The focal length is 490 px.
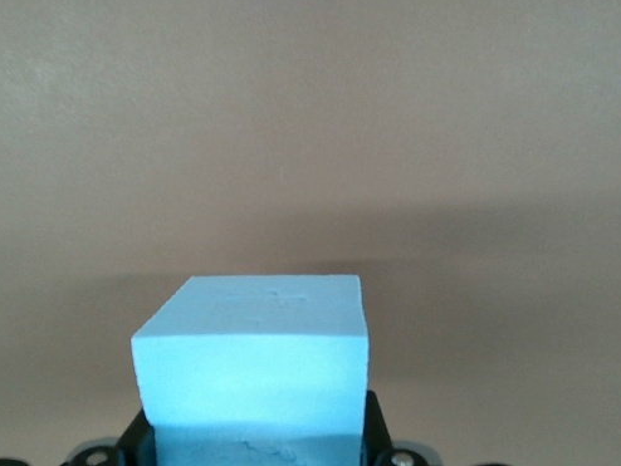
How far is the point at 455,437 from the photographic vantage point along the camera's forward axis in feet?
0.978

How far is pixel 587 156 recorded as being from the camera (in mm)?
274

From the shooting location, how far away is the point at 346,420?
131 millimetres

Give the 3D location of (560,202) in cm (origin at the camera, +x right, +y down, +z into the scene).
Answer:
(14.1, -1.7, 27.8)

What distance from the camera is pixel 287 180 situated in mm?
262

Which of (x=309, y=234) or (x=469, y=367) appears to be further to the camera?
(x=469, y=367)

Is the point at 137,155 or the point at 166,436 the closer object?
the point at 166,436

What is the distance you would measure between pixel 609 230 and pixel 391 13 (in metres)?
0.175

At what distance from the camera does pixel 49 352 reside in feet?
0.878

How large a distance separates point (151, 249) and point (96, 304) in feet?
0.146

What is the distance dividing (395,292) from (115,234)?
15.8 cm

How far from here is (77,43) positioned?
241 millimetres

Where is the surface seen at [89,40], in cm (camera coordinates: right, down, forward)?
(-11.1, -9.7, 24.2)

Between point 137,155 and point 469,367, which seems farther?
point 469,367

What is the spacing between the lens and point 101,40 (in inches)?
9.53

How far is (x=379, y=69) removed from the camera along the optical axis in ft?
0.841

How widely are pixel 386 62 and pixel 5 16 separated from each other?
19.3 centimetres

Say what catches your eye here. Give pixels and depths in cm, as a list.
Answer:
- blue block [253,347]: 12.7 cm
